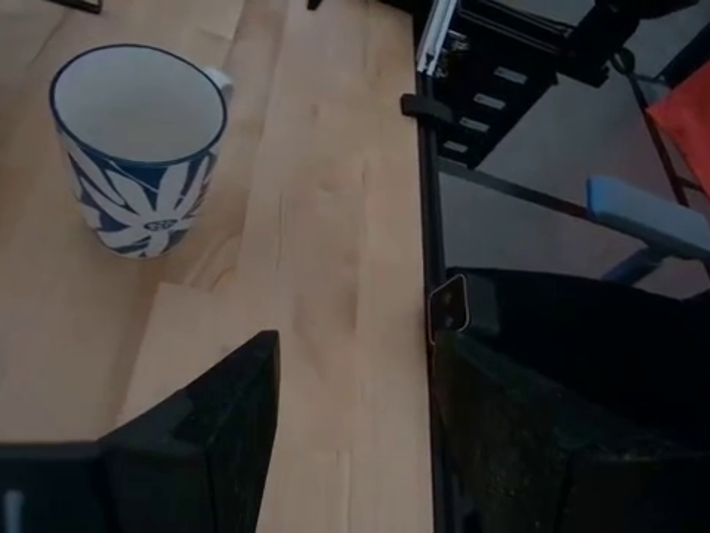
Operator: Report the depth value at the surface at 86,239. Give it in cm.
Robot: Somewhere near 29.8cm.
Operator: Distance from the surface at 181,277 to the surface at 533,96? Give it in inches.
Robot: About 23.5in.
